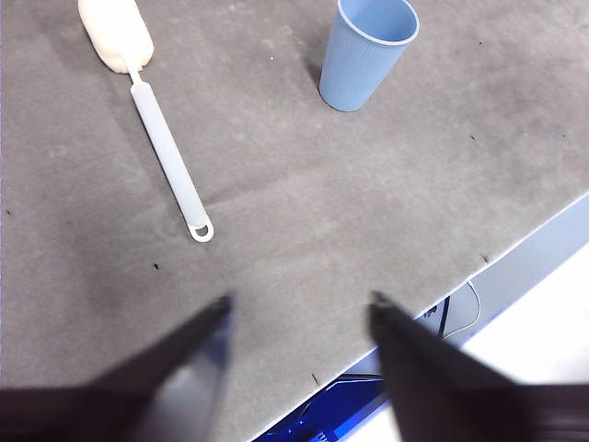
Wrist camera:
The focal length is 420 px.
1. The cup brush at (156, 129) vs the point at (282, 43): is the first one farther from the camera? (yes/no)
no
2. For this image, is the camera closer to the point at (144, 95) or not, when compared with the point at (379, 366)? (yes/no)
no
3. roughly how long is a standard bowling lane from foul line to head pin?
60 feet, about 18 m
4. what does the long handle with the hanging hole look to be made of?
plastic
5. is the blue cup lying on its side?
no, it's upright
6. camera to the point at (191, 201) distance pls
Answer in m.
0.365 m
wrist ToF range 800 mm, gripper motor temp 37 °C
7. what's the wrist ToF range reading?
800 mm
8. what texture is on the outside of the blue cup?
fine vertical ridges
